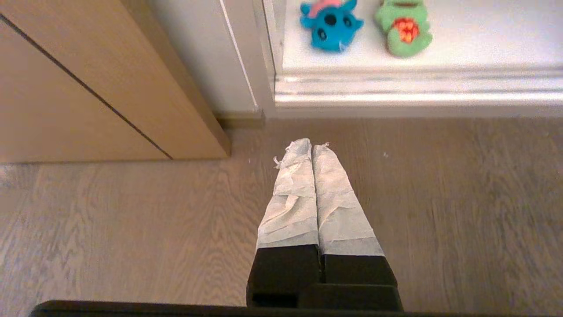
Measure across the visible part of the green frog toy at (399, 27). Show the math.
Actual size ≈ 11.7 cm
Edge pixels: (384, 31), (428, 22)
Size in pixels = sqrt((428 - 384)^2 + (31 - 22)^2) = 45 px
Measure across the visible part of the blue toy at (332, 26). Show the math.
Actual size ≈ 15.2 cm
Edge pixels: (307, 28), (363, 24)
Size in pixels = sqrt((363 - 307)^2 + (28 - 24)^2) = 56 px
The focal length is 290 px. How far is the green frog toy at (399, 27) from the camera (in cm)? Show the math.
Depth = focal length * actual size / size in pixels = 290 * 11.7 / 45 = 75.4 cm
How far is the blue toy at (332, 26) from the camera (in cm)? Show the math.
Depth = focal length * actual size / size in pixels = 290 * 15.2 / 56 = 78.7 cm
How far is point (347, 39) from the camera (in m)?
0.755
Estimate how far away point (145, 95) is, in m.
0.501
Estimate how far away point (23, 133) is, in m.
0.638
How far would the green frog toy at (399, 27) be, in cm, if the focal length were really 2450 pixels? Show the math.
Depth = focal length * actual size / size in pixels = 2450 * 11.7 / 45 = 637.0 cm
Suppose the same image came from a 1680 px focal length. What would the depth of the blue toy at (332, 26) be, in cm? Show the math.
Depth = focal length * actual size / size in pixels = 1680 * 15.2 / 56 = 456.0 cm
